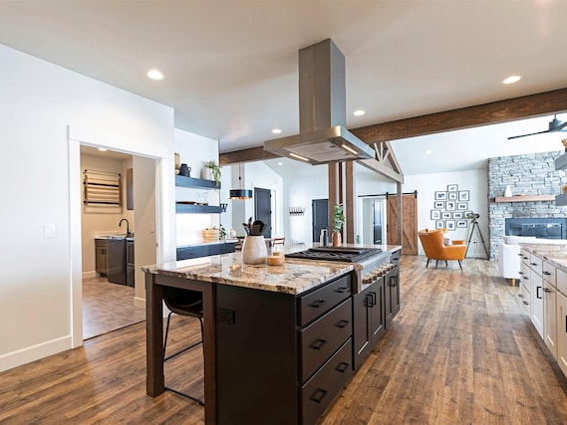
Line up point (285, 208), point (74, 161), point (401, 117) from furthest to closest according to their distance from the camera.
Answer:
point (285, 208)
point (401, 117)
point (74, 161)

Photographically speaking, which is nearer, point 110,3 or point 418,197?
point 110,3

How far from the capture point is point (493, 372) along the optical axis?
232 centimetres

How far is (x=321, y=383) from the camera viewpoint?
1.67 meters

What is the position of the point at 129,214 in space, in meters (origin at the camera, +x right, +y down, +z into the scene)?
(-3.34, 0.04, 6.50)

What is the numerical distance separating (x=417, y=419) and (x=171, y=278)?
170cm

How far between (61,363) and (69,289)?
2.07ft

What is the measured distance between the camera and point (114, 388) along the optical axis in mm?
2092

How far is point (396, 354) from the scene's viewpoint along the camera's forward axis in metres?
2.63

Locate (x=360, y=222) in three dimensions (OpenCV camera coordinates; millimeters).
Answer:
(2607, 337, 10312)

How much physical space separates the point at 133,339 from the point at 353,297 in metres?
2.23

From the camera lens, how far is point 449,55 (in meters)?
2.63

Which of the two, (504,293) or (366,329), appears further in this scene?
(504,293)

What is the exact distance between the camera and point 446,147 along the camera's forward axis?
26.1 feet

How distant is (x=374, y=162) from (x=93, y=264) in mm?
6150

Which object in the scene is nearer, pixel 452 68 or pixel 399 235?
pixel 452 68

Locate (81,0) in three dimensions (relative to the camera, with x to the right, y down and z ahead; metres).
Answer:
(-1.27, -1.34, 1.89)

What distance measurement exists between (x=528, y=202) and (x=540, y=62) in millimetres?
6544

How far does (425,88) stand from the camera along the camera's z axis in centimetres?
332

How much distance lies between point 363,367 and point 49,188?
3066 millimetres

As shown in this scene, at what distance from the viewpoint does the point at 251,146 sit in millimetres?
5876

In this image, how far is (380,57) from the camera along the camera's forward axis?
2647 mm

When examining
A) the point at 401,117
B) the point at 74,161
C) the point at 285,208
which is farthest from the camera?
the point at 285,208
